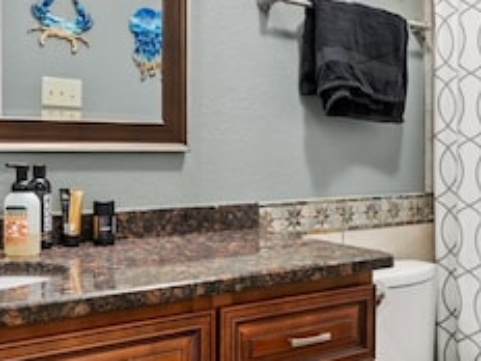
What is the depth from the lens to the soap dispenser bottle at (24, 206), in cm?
138.4
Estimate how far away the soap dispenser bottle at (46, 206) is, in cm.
147.6
